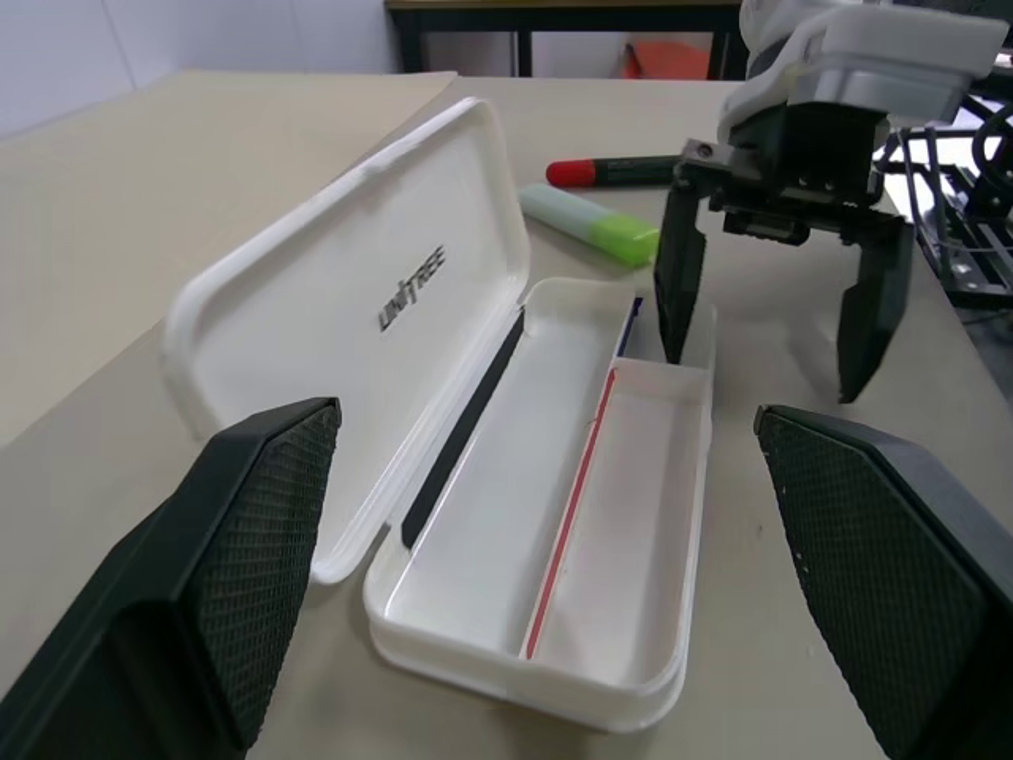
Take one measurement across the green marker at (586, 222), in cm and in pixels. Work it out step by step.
Physical size ≈ 2.2 cm
Edge pixels: (579, 238), (596, 204)
Size in the image = √((596 - 579)² + (238 - 204)²) = 38 px
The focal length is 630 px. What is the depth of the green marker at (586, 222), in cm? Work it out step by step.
Depth = focal length · physical size / size in the image = 630 · 2.2 / 38 = 36.5 cm
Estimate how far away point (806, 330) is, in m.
0.27
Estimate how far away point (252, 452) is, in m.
0.07
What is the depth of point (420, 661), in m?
0.16
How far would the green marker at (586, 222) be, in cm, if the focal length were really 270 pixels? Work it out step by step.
Depth = focal length · physical size / size in the image = 270 · 2.2 / 38 = 15.6 cm
